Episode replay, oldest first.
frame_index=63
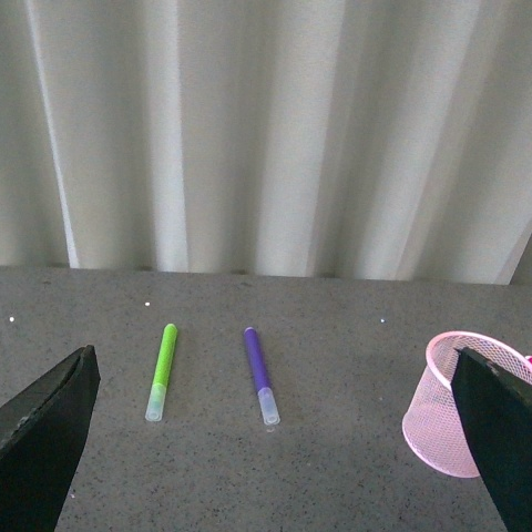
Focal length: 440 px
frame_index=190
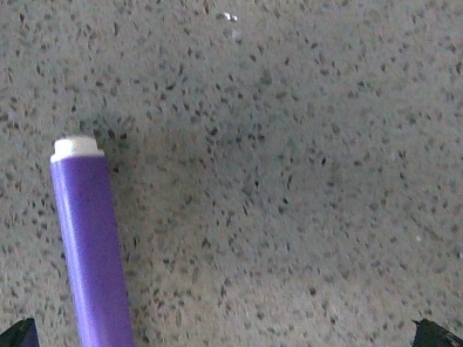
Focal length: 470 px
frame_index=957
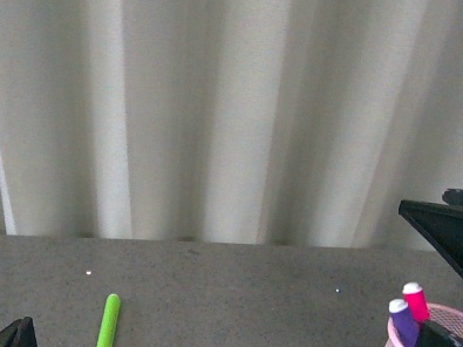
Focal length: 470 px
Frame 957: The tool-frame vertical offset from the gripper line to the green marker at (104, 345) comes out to 254 mm down.
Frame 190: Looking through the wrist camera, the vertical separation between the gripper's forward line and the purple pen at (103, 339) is 21 mm down.
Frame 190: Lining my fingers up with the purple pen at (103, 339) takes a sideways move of 30 mm to the left.
